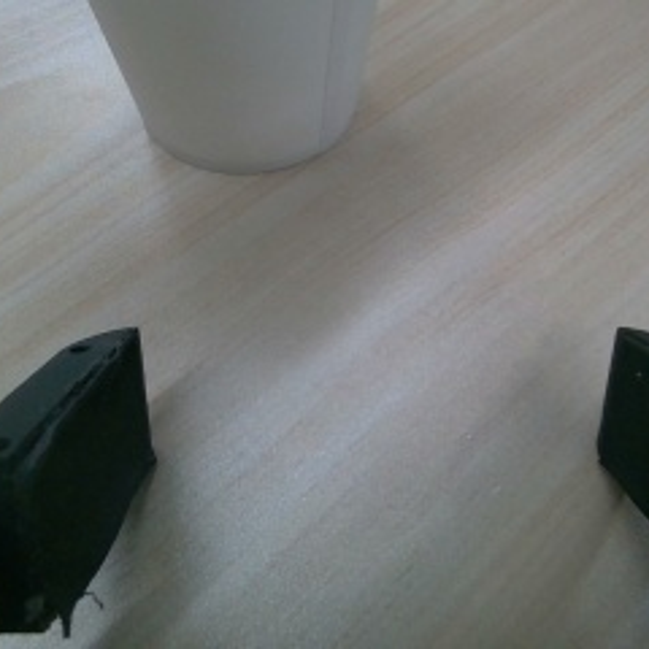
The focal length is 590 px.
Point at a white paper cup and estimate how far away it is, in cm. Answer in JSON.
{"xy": [242, 68], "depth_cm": 10.9}
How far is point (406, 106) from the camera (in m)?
0.146
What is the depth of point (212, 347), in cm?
11.4
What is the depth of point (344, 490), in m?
0.101
